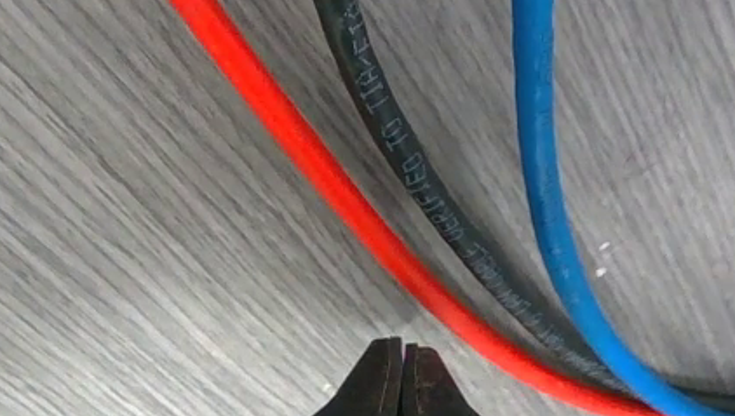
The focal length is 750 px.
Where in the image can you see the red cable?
[249,77]

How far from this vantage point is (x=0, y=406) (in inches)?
5.83

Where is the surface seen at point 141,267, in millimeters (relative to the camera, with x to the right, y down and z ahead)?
(-41, 11, 140)

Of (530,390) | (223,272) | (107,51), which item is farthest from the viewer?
(530,390)

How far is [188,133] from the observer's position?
0.427ft

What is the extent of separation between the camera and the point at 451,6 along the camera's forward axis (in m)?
0.129

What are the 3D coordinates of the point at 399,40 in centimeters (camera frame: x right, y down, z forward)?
(0.6, -2.8, 13.0)

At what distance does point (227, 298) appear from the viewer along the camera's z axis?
14.6cm

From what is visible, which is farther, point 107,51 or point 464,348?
point 464,348

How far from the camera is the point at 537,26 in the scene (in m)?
0.126

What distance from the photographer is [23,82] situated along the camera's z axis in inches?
4.80

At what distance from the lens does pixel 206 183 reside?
0.135 metres

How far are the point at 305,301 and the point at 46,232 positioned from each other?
0.049m

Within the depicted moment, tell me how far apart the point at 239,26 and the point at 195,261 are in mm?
44

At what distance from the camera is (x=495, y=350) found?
15.8 cm

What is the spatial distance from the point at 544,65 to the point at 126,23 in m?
0.068

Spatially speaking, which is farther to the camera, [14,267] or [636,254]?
[636,254]

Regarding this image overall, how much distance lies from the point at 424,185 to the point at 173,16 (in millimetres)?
50
